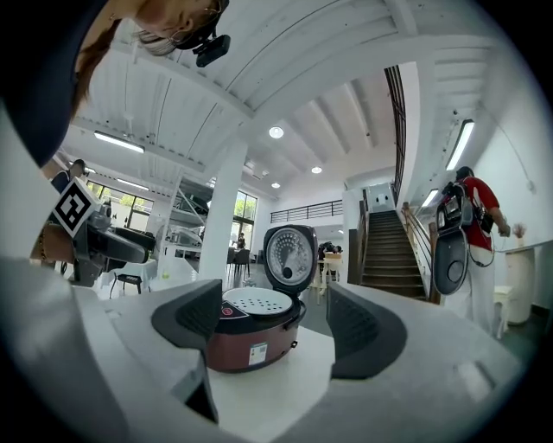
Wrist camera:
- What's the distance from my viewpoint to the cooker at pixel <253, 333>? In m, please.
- 0.222 meters.
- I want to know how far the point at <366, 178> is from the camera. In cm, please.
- 533.0 centimeters.
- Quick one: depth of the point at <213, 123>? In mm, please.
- 1676 millimeters.
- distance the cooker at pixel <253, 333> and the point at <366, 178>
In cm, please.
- 716.1 centimeters.
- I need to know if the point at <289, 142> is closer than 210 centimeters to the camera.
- No.
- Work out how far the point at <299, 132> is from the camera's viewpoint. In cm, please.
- 492.4 centimeters.
